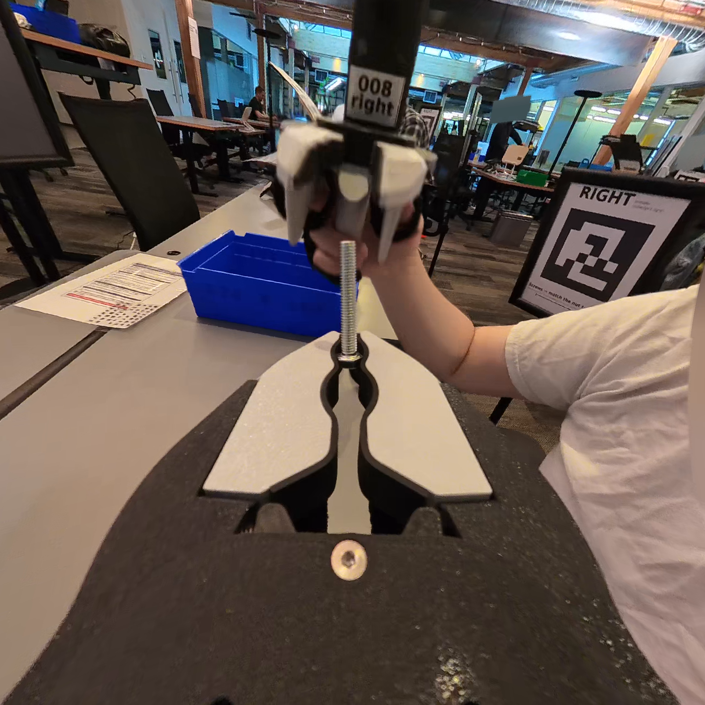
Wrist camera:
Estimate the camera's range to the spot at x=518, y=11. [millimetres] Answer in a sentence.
The camera sees the spot at x=518, y=11 at a depth of 4268 millimetres.
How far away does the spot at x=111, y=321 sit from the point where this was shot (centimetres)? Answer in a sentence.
The spot at x=111, y=321 is at a depth of 49.3 centimetres.
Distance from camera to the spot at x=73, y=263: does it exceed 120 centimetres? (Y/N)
Y
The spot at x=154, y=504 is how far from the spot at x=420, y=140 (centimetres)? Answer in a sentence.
The distance separating the spot at x=420, y=140 and the spot at x=154, y=504 is roughly 249.5 centimetres.
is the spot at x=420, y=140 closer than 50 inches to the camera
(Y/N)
N
